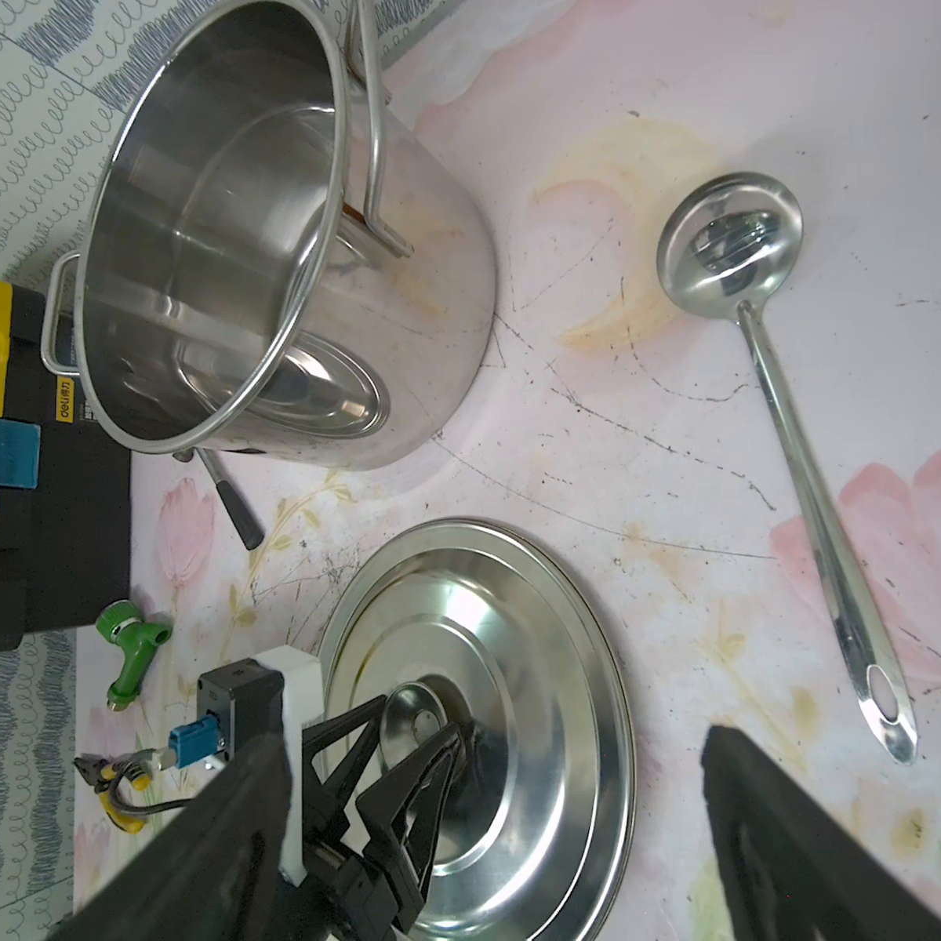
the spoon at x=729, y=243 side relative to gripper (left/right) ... right
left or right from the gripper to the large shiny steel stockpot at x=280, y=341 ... left
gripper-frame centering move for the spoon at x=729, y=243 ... 0.124m right / 0.059m up
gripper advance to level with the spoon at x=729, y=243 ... 0.235m
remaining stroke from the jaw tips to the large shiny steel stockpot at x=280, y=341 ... 0.187m
